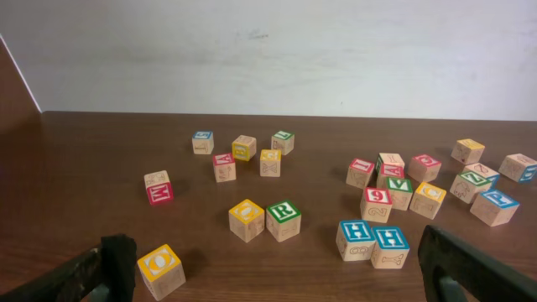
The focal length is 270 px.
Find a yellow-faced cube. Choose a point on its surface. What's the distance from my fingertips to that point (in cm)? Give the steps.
Where the fingertips would meet: pixel (266, 247), depth ≈ 9.5 cm
Yellow-faced cube: pixel (247, 220), depth ≈ 30.4 cm
Forward = object depth - fingertip depth = 30.4 - 9.5 = 20.9 cm
Right of the fingertips ≈ -2.3 cm
Down from the fingertips ≈ 4.3 cm
Distance = √(forward² + right² + down²) = √(20.9² + (-2.3)² + 4.3²) = 21.5 cm
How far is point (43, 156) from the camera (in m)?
0.473
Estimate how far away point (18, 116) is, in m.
0.595
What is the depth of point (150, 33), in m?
0.551
